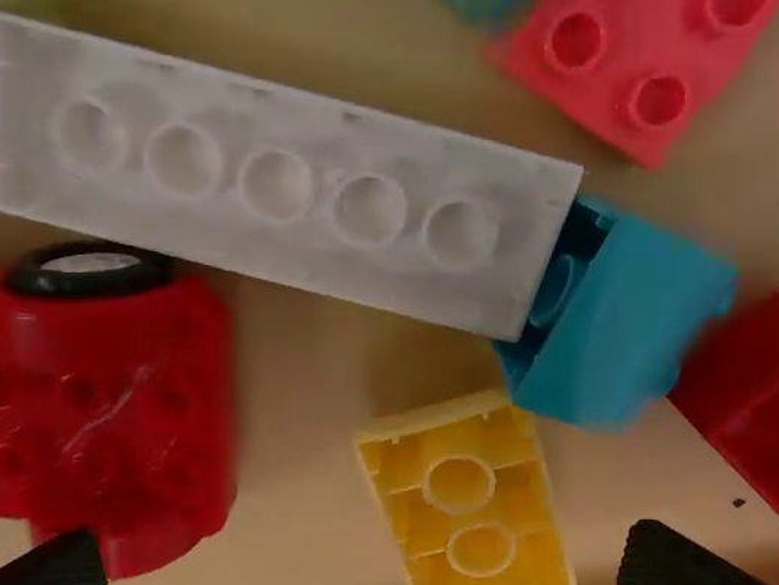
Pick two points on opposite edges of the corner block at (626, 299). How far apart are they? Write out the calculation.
Physical size ≈ 3.2 cm
Endpoints: (557, 419), (666, 231)
Size in pixels = √((666 - 557)² + (419 - 231)²) = 217 px
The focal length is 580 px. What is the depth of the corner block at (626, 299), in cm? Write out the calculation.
Depth = focal length · physical size / size in pixels = 580 · 3.2 / 217 = 8.6 cm
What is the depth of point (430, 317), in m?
0.11
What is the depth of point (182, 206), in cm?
10.2
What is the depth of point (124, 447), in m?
0.11
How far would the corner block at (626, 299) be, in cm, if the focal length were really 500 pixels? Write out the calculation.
Depth = focal length · physical size / size in pixels = 500 · 3.2 / 217 = 7.4 cm
